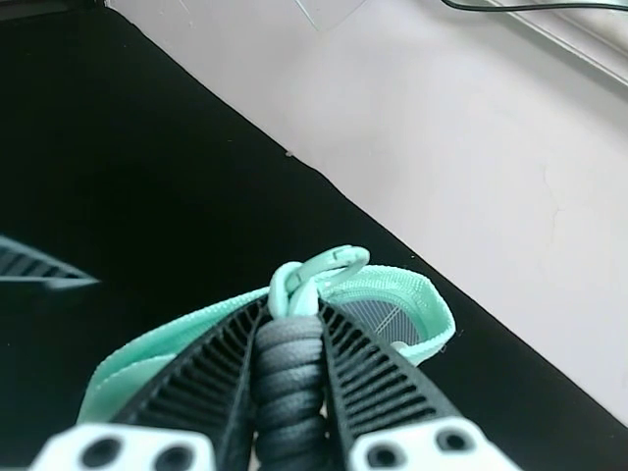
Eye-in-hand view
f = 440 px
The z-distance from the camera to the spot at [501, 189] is 16.6 in.
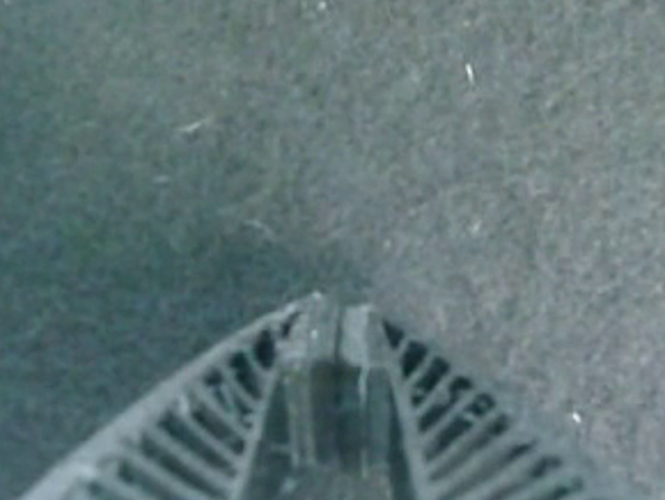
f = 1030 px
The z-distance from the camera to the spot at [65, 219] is 6.7 in.
